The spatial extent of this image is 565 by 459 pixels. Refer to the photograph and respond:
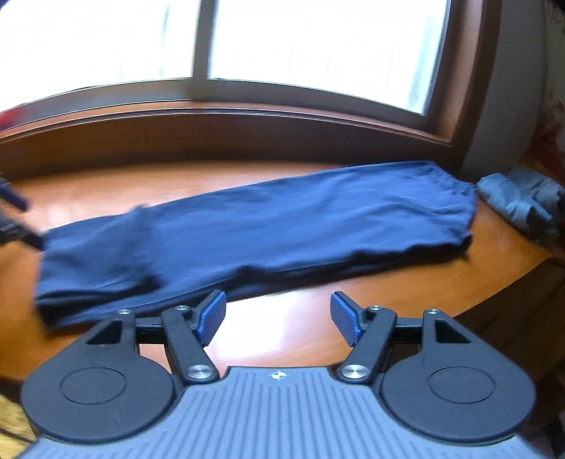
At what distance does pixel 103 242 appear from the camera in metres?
0.21

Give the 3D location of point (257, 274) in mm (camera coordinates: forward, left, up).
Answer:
(233, 27, -29)

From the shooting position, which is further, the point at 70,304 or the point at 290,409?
the point at 70,304

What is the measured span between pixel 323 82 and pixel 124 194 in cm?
54.7

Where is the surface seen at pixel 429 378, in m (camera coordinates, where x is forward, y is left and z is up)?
(0.050, -0.035, -0.033)

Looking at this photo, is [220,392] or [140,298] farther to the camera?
[140,298]

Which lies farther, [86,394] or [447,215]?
[447,215]

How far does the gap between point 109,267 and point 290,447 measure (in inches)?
9.30

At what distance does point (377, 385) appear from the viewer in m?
0.05

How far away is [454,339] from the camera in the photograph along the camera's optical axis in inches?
2.75

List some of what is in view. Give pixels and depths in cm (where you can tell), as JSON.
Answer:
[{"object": "raised wooden sill", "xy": [247, 130], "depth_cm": 44.1}, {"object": "folded grey-blue garment", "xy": [522, 204]}]

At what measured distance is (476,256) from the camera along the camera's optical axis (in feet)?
1.09

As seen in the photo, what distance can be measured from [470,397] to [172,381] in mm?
70

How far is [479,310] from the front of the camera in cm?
25.4

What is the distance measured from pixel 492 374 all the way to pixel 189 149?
49.3 cm

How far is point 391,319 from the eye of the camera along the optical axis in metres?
0.09

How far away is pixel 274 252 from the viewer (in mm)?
257

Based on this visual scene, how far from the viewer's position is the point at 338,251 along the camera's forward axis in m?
0.27
